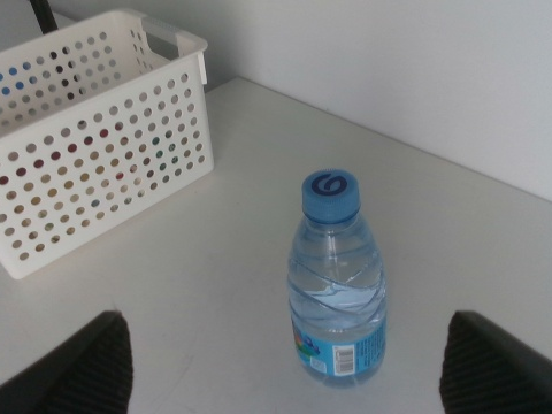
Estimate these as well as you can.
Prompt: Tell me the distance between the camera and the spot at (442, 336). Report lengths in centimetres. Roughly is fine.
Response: 39

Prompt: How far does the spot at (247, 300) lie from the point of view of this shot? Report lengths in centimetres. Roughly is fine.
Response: 44

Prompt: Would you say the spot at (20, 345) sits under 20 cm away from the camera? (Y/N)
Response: N

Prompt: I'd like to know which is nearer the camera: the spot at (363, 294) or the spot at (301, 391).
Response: spot at (363, 294)

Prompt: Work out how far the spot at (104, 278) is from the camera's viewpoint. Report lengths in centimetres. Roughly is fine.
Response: 48

